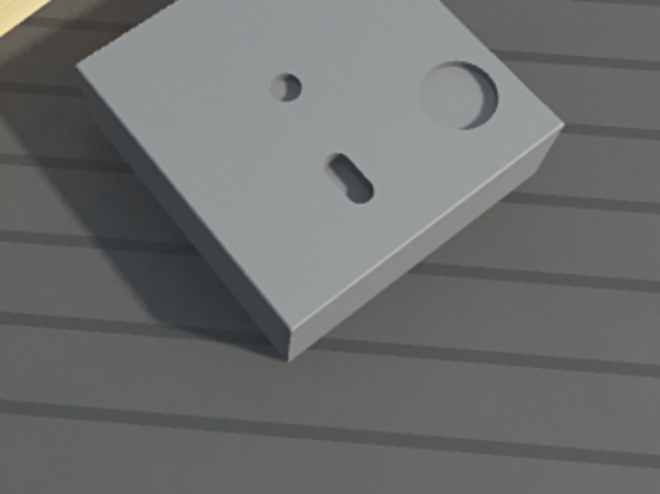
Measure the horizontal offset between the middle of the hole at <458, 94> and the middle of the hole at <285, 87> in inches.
Roughly 1.8 inches
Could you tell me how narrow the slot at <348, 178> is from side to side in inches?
Roughly 0.3 inches
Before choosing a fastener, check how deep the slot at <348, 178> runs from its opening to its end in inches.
Roughly 0.2 inches
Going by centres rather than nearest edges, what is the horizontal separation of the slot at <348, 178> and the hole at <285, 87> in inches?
Roughly 1.2 inches
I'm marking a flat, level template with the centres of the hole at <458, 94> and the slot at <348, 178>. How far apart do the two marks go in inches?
Roughly 1.5 inches
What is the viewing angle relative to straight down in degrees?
Roughly 21 degrees
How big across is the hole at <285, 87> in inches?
Roughly 0.3 inches
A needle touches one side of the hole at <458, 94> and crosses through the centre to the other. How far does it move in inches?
Roughly 0.8 inches
